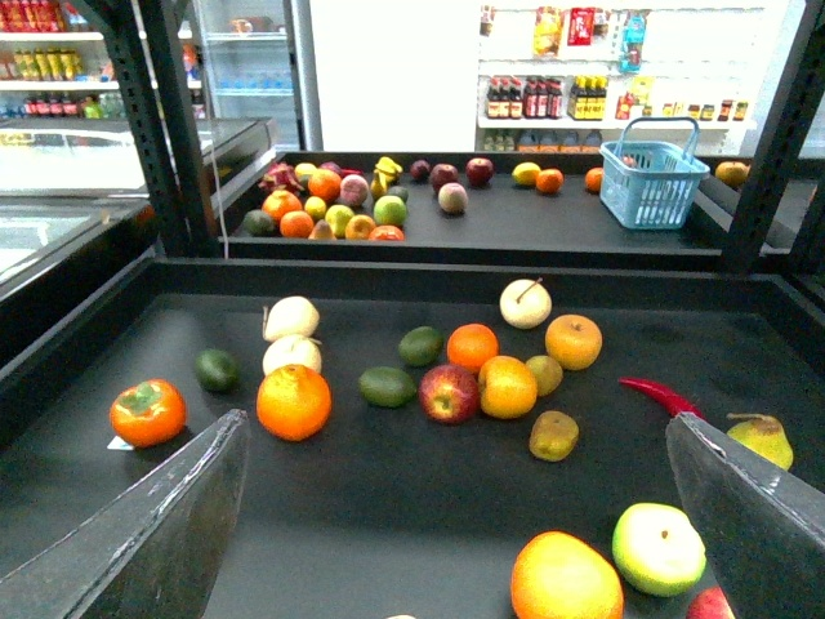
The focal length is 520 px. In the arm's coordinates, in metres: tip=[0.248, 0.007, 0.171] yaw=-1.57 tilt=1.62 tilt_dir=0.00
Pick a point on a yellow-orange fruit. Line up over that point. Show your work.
Yellow-orange fruit: pixel (565, 579)
Where the gripper would land: below the picture
Error right in the picture ≈ 0.113 m
Error up in the picture ≈ 0.206 m
Picture right, in the arm's axes = (cos(yaw), sin(yaw)) = (cos(-1.57), sin(-1.57)) = (0.001, -1.000)
Picture up, in the arm's axes = (-sin(yaw), cos(yaw)) = (1.000, 0.001)
Move = error right × picture right + error up × picture up = 0.113 × (0.001, -1.000) + 0.206 × (1.000, 0.001) = (0.206, -0.113) m
Target = tip + move = (0.248, 0.007) + (0.206, -0.113) = (0.454, -0.106) m
Length of the move = √(0.206² + (-0.113)²) = 0.235 m
Already lined up (within 0.02 m)? 0.235 ≥ 0.02, so no
